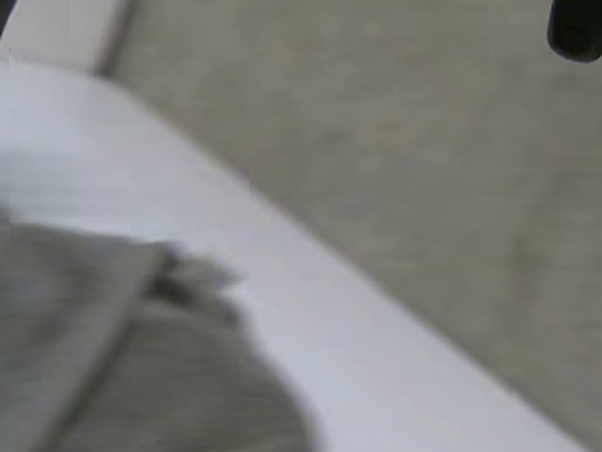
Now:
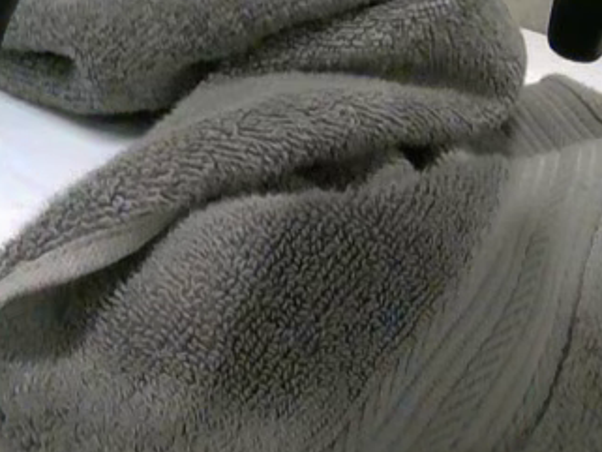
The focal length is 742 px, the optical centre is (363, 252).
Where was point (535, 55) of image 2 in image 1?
[506, 436]
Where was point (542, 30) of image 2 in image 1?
[527, 399]
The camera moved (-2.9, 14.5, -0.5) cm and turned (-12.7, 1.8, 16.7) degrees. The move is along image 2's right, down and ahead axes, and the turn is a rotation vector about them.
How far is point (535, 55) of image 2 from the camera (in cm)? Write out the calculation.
In image 1: (506, 436)
Lens distortion: small
Without the rotation = (506, 436) rotated by (12.7, -1.8, -16.7) degrees = (501, 226)
Parallax in y = 226 − 55 = 171 px
Pixels from centre = 226 − 252 = -26 px
Depth = (focal length × move down − pixels from centre × move ahead) / parallax = (742 × 14.5 − (-26) × (-0.5)) / 171 = (10759 − 13) / 171 = 10746 / 171 = 62.8 cm
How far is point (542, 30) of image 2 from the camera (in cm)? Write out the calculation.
In image 1: (527, 399)
Lens distortion: small
Without the rotation = (527, 399) rotated by (12.7, -1.8, -16.7) degrees = (512, 186)
Parallax in y = 186 − 30 = 156 px
Pixels from centre = 186 − 252 = -66 px
Depth = (focal length × move down − pixels from centre × move ahead) / parallax = (742 × 14.5 − (-66) × (-0.5)) / 156 = (10759 − 33) / 156 = 10726 / 156 = 68.8 cm
